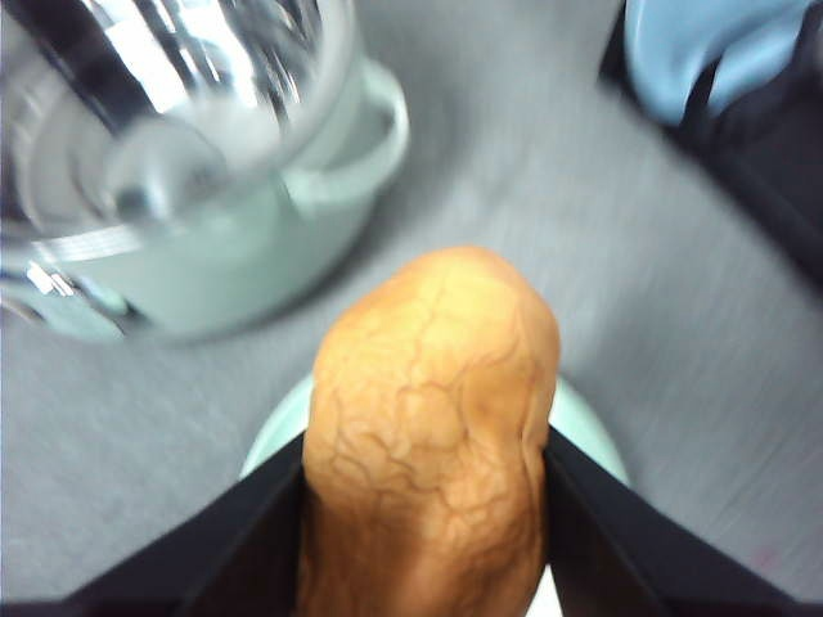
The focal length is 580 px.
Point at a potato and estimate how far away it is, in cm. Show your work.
Location: (435, 372)
Opposite edges: (309, 426), (545, 442)
Size in pixels = sqrt((545 - 309)^2 + (442 - 426)^2) = 237 px
True size ≈ 4.4 cm
Distance = focal length * true size / size in pixels = 580 * 4.4 / 237 = 10.8 cm
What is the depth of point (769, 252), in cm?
36.4
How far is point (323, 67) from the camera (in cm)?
25.8
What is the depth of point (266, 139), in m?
0.36
